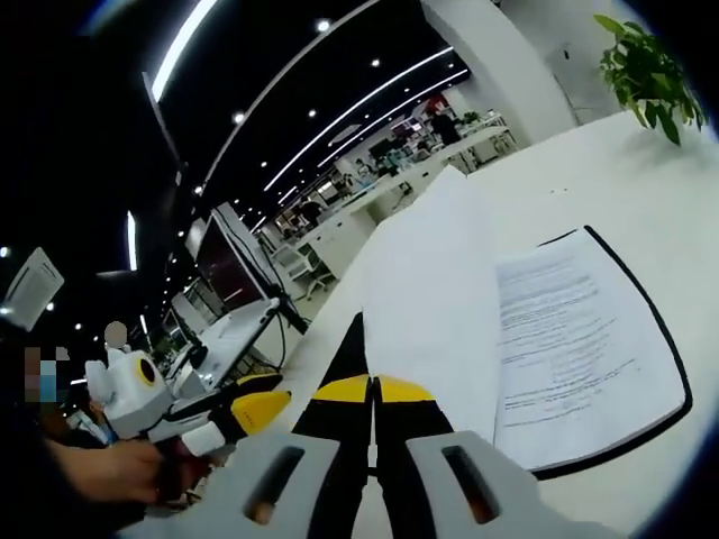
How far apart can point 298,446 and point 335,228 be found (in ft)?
9.048

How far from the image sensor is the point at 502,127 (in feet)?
5.847

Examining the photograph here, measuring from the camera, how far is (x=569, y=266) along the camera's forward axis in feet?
0.736

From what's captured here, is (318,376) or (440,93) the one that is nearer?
(318,376)

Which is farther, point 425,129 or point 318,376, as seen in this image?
point 425,129

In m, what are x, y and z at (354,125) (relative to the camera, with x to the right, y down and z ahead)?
(-0.388, -4.090, 5.548)

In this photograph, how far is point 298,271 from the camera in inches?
127.63

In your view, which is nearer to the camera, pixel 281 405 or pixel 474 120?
pixel 281 405

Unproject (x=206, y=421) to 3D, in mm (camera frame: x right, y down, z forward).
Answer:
(-121, 109, 120)

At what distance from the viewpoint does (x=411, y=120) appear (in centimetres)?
422.7

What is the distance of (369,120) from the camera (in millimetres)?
5509

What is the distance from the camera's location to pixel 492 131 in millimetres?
1902

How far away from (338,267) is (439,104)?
18.112 feet

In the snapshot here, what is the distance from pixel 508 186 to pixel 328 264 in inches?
101.99

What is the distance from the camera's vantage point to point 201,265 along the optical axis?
2.032 ft

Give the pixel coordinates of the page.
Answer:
[431, 293]

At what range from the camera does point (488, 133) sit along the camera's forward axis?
1.985 metres

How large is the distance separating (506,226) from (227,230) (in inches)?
22.87
